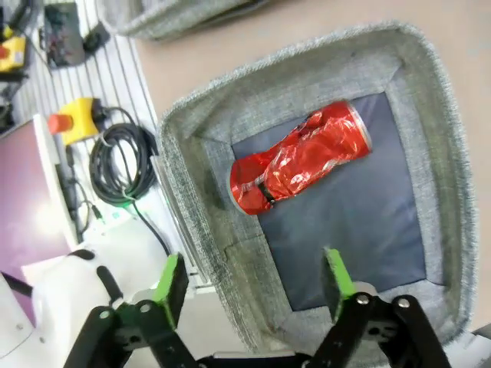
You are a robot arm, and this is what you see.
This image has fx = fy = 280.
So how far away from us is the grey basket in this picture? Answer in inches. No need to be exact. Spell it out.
eight inches
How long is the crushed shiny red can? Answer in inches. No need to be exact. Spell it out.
five inches
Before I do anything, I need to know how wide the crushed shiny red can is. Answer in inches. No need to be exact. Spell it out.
two inches
